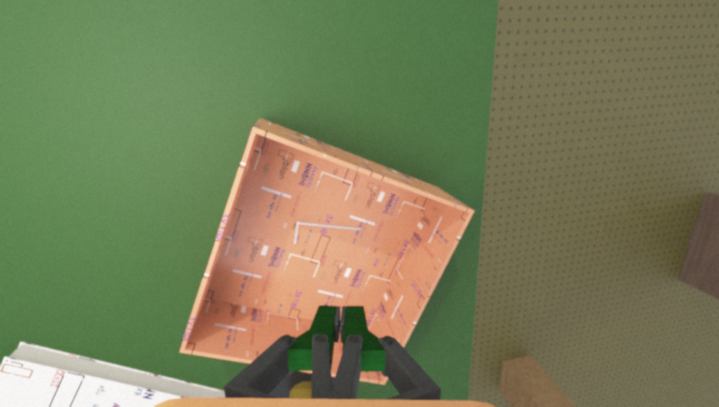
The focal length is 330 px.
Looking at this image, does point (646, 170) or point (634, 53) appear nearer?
point (634, 53)

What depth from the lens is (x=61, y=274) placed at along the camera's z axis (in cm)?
32.7

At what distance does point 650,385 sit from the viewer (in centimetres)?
199.9

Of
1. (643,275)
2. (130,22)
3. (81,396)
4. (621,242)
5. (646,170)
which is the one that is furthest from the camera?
(643,275)

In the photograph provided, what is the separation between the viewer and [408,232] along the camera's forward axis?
0.390m

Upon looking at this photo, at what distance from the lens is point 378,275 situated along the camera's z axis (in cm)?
40.0

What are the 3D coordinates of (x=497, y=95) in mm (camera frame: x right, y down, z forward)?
(503, -395, 1199)

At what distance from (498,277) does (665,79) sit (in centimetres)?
104.2

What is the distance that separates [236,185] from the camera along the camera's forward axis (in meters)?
0.255

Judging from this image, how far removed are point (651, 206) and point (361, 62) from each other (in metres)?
1.826

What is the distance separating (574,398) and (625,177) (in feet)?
4.281

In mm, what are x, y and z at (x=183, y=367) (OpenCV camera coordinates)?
(-208, 194, 389)

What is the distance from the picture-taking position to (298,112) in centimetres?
32.4

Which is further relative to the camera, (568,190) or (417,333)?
(568,190)

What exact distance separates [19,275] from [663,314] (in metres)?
2.548

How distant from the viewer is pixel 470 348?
477 mm

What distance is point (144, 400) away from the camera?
368 millimetres

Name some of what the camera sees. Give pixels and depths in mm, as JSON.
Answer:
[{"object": "hex key", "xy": [320, 225], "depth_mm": 361}, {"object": "bin", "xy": [322, 259], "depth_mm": 378}]
